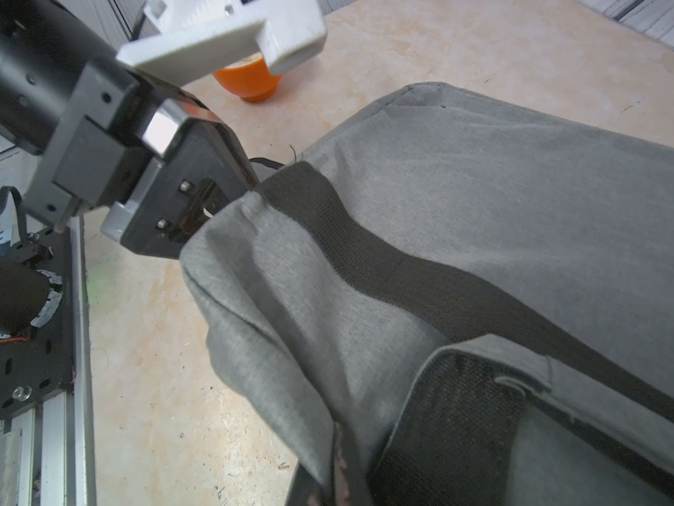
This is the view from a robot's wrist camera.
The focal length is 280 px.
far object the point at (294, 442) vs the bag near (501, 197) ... bag near (501, 197)
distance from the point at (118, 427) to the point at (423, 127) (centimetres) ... 34.2
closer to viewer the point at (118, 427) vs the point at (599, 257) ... point at (599, 257)
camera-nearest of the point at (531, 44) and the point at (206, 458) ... point at (206, 458)
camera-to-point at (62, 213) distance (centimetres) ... 11.1
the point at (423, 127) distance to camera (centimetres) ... 23.2
